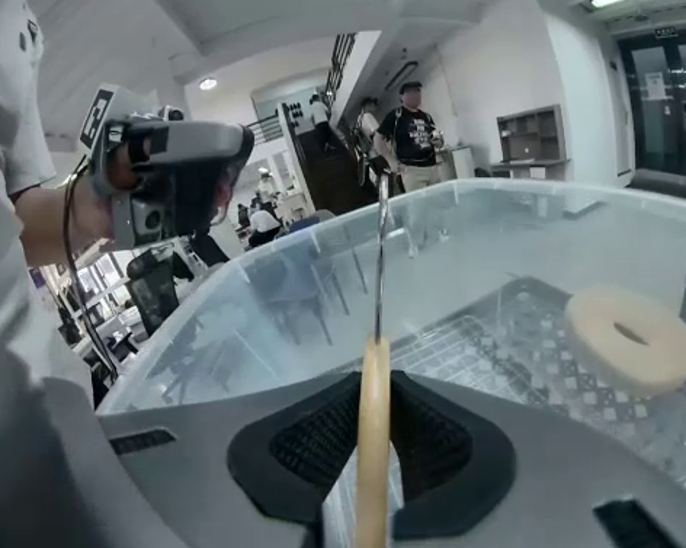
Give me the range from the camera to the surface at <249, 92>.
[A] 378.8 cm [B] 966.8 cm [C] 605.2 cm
C
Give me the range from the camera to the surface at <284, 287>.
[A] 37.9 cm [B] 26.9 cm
A
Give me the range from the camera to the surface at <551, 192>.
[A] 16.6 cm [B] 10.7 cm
A
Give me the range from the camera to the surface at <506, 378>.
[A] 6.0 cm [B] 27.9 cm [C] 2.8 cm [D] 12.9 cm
B
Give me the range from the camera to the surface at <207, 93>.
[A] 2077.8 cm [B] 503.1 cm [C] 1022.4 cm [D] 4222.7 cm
B
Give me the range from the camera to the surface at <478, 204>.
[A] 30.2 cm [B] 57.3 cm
A
